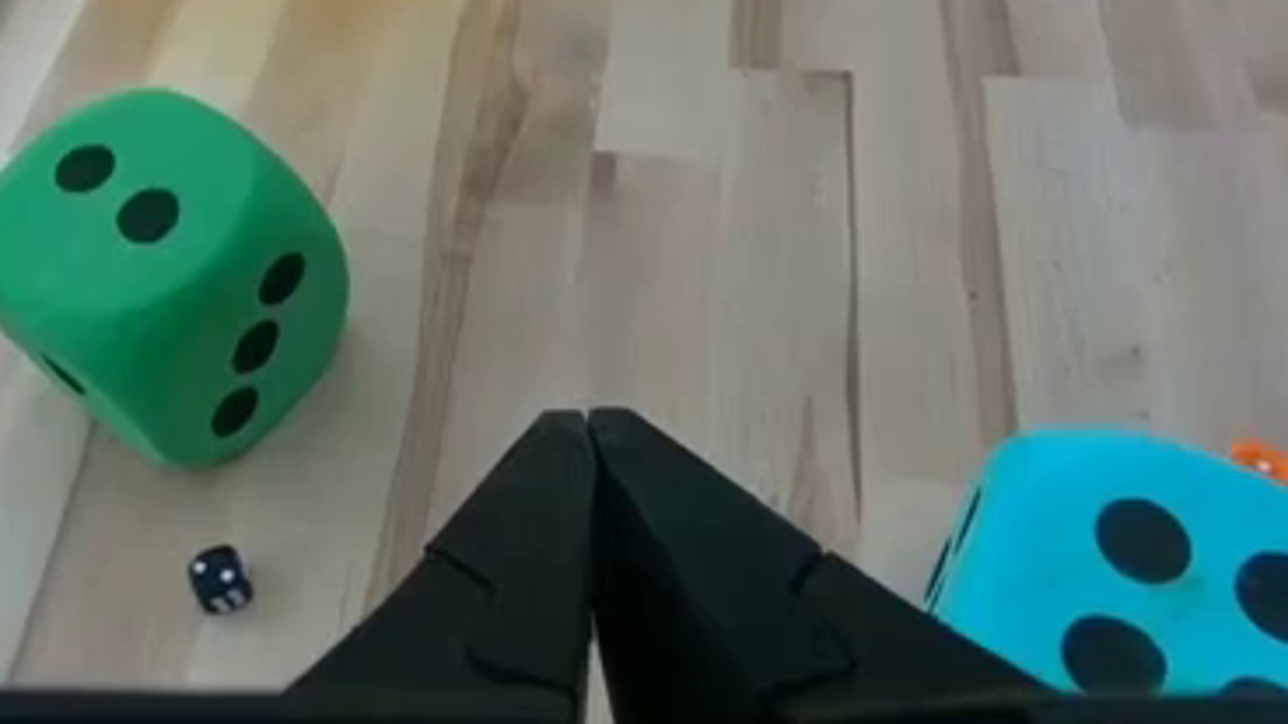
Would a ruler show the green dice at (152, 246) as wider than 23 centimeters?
No.
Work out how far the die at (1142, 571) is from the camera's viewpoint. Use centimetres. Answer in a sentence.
I'd say 21.4 centimeters.
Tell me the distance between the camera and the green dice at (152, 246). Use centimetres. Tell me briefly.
Somewhere near 28.9 centimeters.
